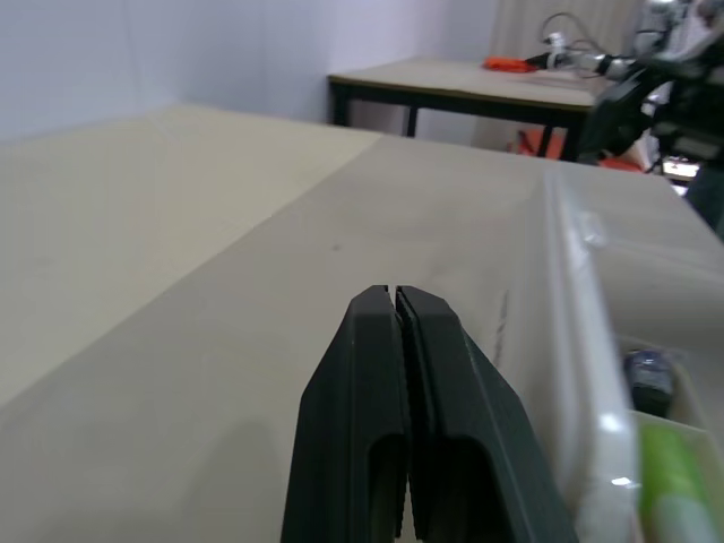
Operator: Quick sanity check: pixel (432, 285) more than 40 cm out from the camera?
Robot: no
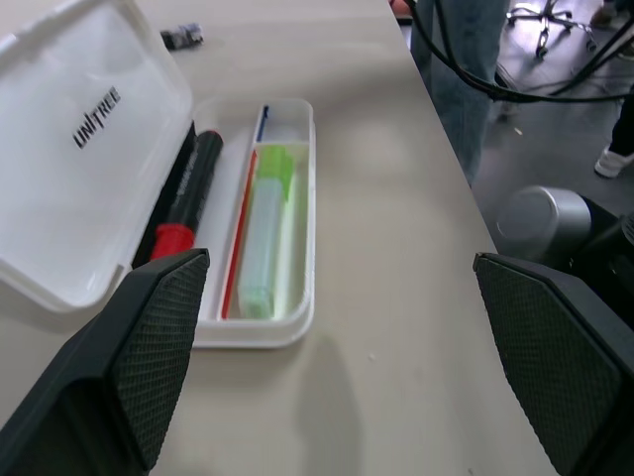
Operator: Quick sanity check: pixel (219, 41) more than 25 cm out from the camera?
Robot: yes
